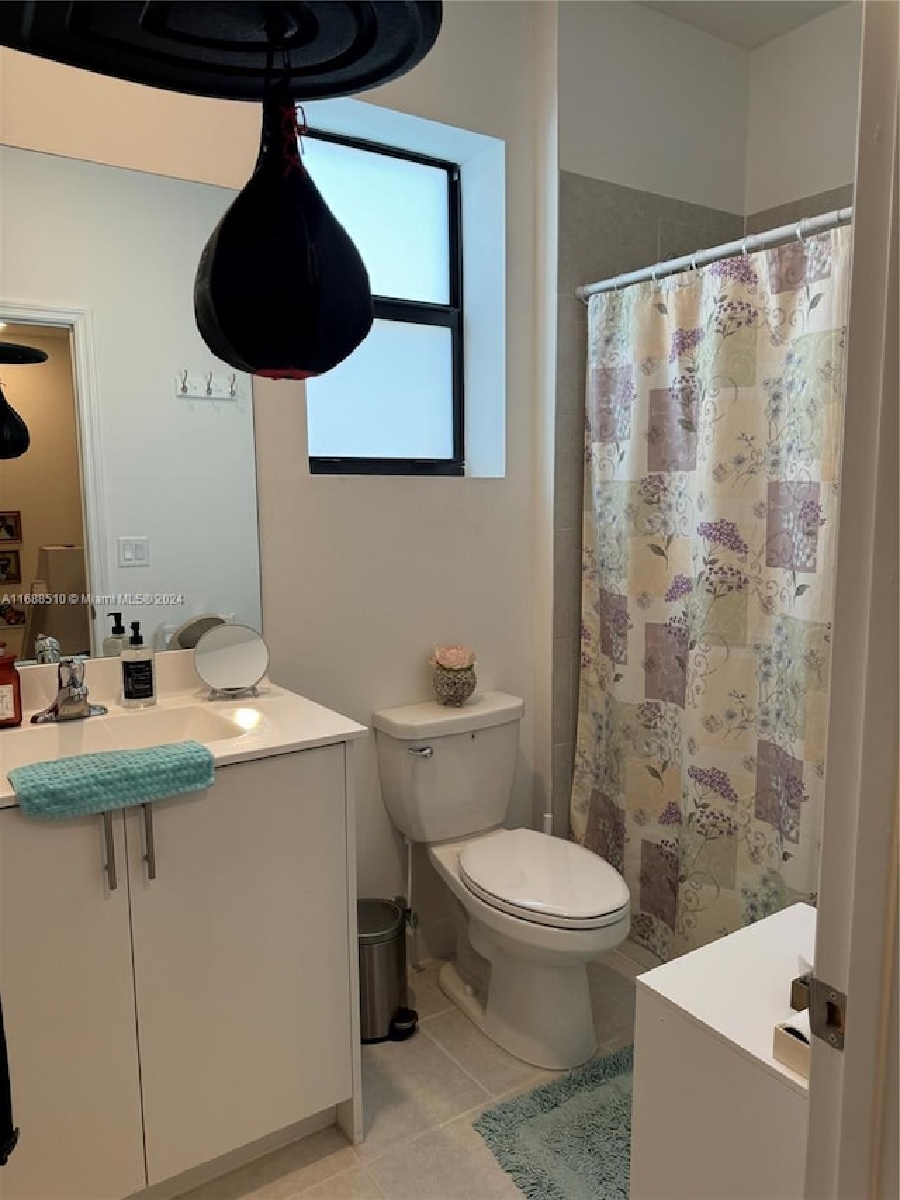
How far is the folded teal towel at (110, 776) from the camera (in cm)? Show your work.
Endpoints: (14, 795), (215, 764)
True size ≈ 33.4 cm
Size in pixels = √((215 − 14)² + (795 − 764)²) = 203 px
Focal length ≈ 820 px
Distance = focal length × true size / size in pixels = 820 × 33.4 / 203 = 134.9 cm
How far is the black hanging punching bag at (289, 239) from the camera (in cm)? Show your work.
Endpoints: (265, 103), (368, 335)
True size ≈ 22.5 cm
Size in pixels = √((368 − 265)² + (335 − 103)²) = 254 px
Distance = focal length × true size / size in pixels = 820 × 22.5 / 254 = 72.6 cm
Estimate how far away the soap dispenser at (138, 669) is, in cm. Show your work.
Endpoints: (137, 620), (139, 706)
True size ≈ 18.8 cm
Size in pixels = √((139 − 137)² + (706 − 620)²) = 86 px
Distance = focal length × true size / size in pixels = 820 × 18.8 / 86 = 179.3 cm
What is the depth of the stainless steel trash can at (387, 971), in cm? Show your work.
Endpoints: (382, 897), (387, 1042)
True size ≈ 35.4 cm
Size in pixels = √((387 − 382)² + (1042 − 897)²) = 145 px
Distance = focal length × true size / size in pixels = 820 × 35.4 / 145 = 200.2 cm
